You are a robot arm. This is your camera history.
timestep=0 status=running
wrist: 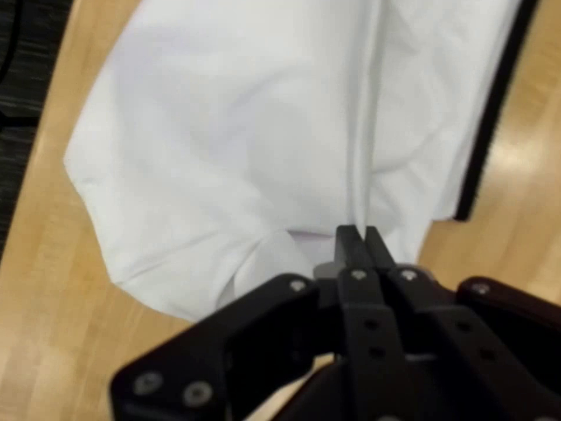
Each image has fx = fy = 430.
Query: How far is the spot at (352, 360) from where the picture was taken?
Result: 3 inches
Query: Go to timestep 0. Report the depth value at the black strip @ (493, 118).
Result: 12 inches
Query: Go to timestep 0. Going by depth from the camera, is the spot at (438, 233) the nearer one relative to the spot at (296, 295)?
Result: No
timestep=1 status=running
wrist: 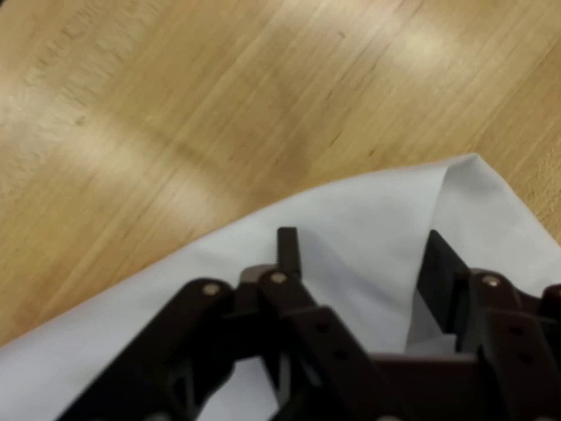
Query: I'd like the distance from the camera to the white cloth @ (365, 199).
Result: 6 inches
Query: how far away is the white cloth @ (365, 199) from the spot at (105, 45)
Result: 5 inches
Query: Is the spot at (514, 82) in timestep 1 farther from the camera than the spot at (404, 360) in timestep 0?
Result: Yes
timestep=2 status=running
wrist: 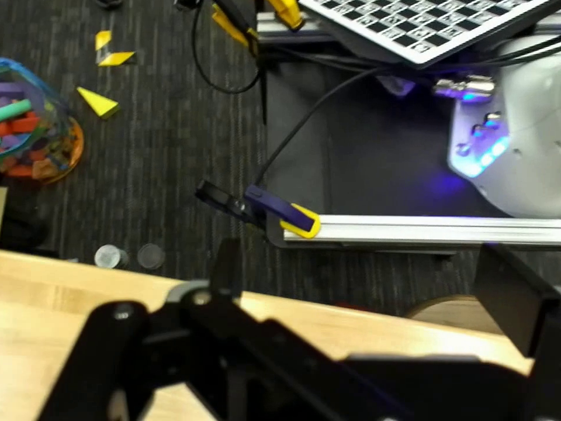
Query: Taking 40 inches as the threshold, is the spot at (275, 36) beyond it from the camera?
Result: No
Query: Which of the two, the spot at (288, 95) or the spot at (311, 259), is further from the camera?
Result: The spot at (311, 259)
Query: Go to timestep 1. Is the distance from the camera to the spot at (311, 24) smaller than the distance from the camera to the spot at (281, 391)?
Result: No
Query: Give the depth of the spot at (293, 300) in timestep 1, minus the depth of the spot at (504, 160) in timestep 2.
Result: -13 inches
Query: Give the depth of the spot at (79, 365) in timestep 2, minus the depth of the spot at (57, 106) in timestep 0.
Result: -9 inches
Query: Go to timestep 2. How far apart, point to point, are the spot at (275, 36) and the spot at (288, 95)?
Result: 3 inches
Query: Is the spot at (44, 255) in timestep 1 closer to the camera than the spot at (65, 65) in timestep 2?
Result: Yes
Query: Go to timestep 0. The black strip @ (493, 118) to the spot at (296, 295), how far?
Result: 10 inches
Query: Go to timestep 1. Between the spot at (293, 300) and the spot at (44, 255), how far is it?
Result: 5 inches
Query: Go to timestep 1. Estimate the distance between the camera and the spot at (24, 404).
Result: 7 inches
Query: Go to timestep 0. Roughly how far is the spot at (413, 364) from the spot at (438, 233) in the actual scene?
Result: 10 inches
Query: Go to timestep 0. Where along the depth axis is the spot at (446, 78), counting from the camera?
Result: 11 inches
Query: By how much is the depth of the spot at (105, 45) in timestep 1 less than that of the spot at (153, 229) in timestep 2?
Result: 53 inches
